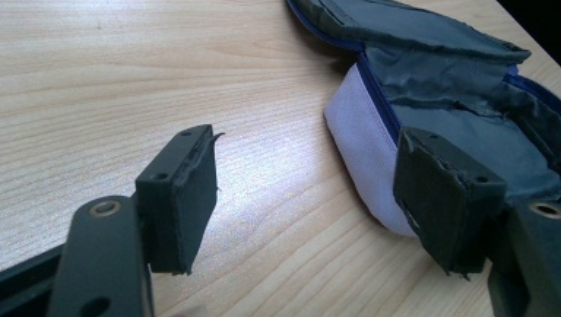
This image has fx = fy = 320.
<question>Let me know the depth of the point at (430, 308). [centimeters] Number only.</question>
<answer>16.9</answer>
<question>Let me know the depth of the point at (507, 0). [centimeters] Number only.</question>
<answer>51.1</answer>
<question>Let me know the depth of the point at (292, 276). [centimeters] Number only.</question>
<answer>14.8</answer>
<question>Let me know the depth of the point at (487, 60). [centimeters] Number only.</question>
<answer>25.6</answer>
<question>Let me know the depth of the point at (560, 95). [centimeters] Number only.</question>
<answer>39.3</answer>
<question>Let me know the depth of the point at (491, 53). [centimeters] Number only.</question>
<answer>25.3</answer>
